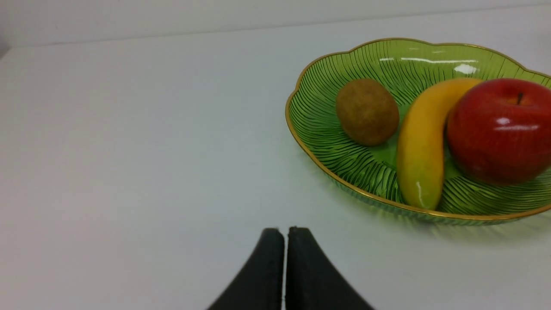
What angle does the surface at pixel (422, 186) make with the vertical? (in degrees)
60 degrees

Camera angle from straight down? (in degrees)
49 degrees

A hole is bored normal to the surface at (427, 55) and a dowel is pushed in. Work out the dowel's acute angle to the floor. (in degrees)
37 degrees

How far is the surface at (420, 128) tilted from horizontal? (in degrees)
14 degrees

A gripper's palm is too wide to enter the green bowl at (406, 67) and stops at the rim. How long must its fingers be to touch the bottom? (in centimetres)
4.4 cm

